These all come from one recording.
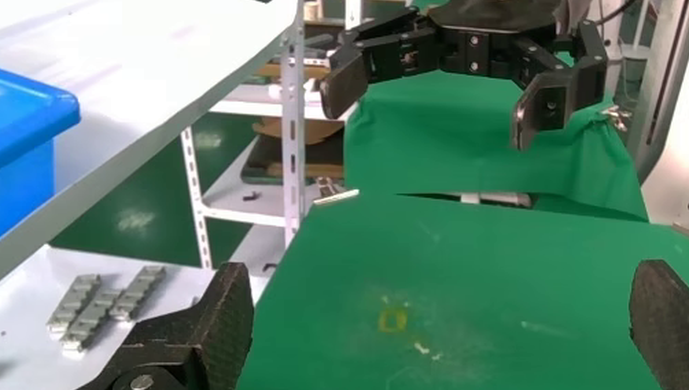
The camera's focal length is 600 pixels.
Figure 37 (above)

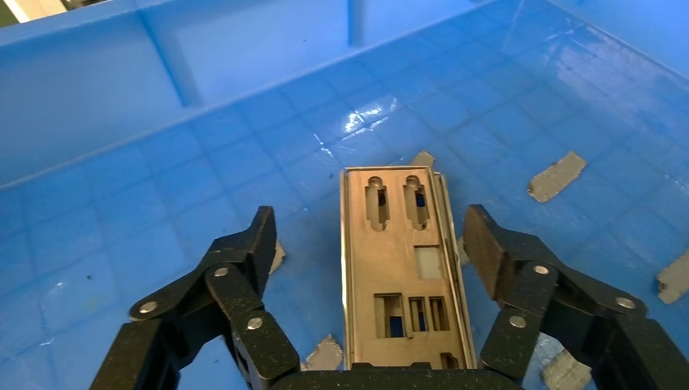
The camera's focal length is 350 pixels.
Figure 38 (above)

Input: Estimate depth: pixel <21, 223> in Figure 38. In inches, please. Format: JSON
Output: {"value_in": 8.6}
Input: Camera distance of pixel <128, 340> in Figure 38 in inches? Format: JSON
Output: {"value_in": 3.4}
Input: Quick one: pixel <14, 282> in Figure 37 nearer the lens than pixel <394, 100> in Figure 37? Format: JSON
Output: {"value": true}
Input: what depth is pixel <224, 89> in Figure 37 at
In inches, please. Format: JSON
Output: {"value_in": 22.4}
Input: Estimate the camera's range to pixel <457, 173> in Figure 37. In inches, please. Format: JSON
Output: {"value_in": 54.6}
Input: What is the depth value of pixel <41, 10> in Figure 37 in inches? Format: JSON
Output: {"value_in": 25.4}
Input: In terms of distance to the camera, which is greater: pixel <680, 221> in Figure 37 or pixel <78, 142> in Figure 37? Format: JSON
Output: {"value": "pixel <680, 221> in Figure 37"}
